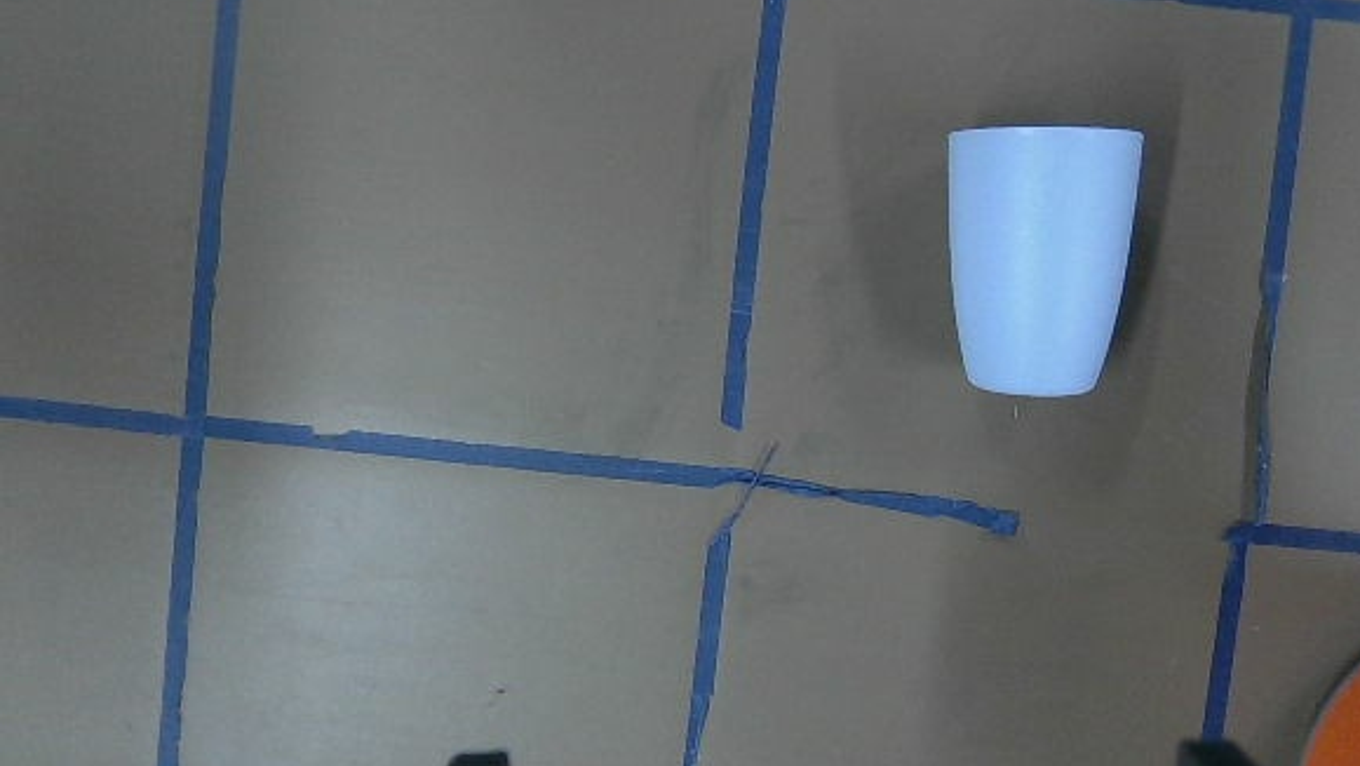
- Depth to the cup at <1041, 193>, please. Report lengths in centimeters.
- 42.2 cm
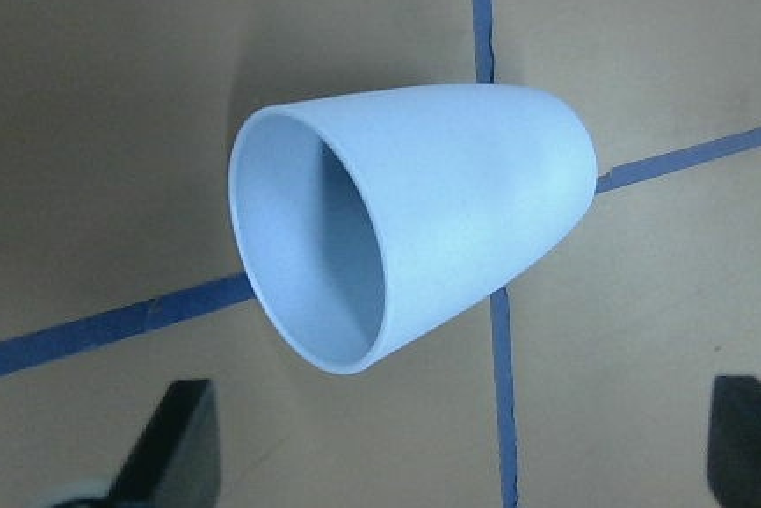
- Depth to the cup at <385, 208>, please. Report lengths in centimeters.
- 20.7 cm
